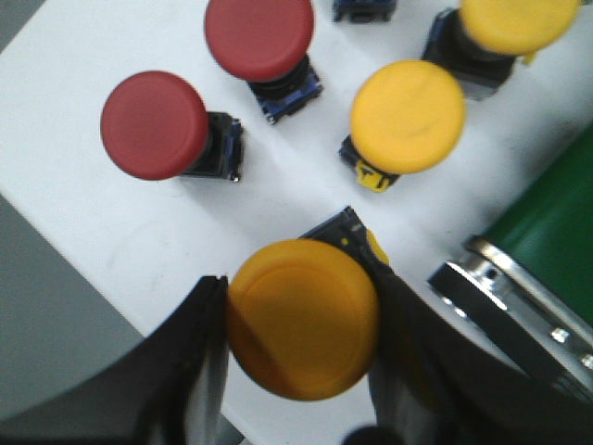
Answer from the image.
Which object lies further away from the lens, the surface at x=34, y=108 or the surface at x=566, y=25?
The surface at x=34, y=108.
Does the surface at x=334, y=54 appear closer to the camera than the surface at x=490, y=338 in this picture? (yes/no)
No.
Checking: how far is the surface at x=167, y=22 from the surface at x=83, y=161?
83mm.
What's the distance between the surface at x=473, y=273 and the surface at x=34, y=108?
226mm.
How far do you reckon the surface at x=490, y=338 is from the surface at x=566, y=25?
107mm.
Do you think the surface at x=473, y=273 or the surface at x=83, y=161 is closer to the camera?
The surface at x=473, y=273.
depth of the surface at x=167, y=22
234mm.
